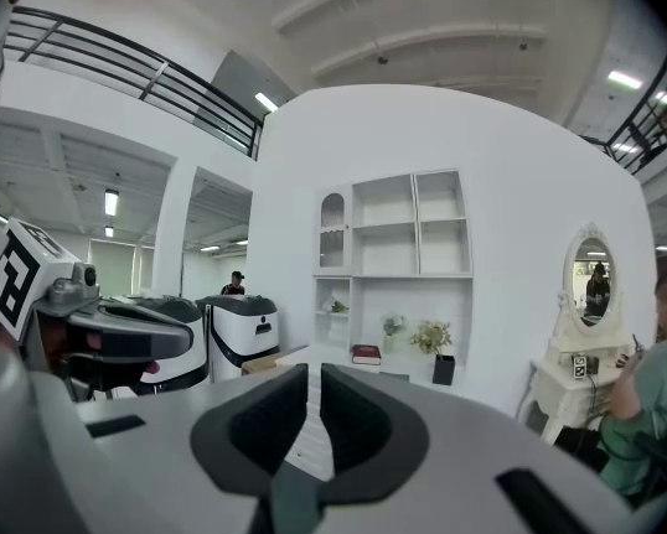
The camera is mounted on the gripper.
[request] Depth-wise, the spot at (x=206, y=255) or the spot at (x=212, y=379): which comes first?
[reply] The spot at (x=212, y=379)
[request] Estimate the distance between the camera and the spot at (x=319, y=193).
[reply] 1.37 meters
[request] Which is closer to the camera if you compare the spot at (x=445, y=293) and the spot at (x=238, y=162)?
[reply] The spot at (x=445, y=293)
